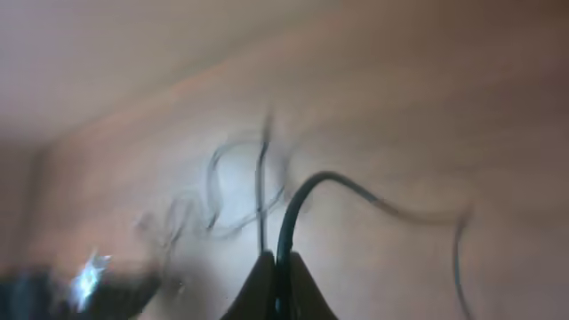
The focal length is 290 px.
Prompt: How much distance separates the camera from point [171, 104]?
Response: Approx. 61.3 cm

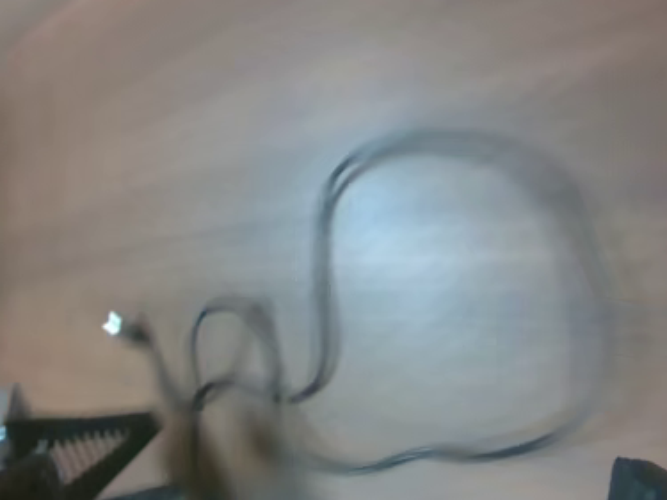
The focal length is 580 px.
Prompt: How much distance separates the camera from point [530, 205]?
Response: Approx. 23.9 cm

